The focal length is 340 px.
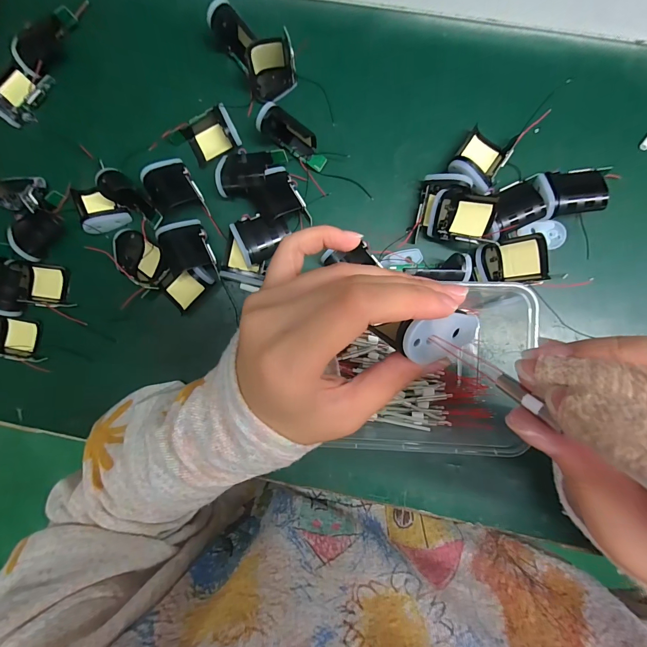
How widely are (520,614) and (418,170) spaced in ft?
1.032

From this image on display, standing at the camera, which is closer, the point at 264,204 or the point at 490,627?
the point at 490,627

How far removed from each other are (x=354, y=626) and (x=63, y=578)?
16.3 centimetres

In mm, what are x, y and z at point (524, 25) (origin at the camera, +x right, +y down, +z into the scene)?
(158, -234, 266)

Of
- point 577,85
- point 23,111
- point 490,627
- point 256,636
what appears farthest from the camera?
point 23,111

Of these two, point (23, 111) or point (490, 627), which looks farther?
point (23, 111)

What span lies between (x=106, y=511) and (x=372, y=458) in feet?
0.622

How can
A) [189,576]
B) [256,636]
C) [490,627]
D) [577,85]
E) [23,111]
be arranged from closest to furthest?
1. [256,636]
2. [490,627]
3. [189,576]
4. [577,85]
5. [23,111]

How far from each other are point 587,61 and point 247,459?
14.69 inches

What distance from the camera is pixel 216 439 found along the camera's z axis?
168 millimetres

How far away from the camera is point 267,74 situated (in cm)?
27.3

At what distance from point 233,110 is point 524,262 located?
265 mm

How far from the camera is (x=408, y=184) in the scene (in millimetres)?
277

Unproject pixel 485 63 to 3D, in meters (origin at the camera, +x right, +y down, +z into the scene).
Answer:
(0.128, -0.207, 0.269)

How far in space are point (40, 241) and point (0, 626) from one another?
0.255 metres

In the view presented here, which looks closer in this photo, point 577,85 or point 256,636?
point 256,636

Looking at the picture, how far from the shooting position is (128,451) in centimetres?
21.7

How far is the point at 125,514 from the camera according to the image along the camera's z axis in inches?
8.64

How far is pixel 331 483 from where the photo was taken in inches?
11.06

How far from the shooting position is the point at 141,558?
21.1cm

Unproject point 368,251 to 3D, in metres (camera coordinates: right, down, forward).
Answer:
(0.035, -0.057, 0.265)

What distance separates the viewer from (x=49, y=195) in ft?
0.927

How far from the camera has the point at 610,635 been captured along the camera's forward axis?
0.195 m
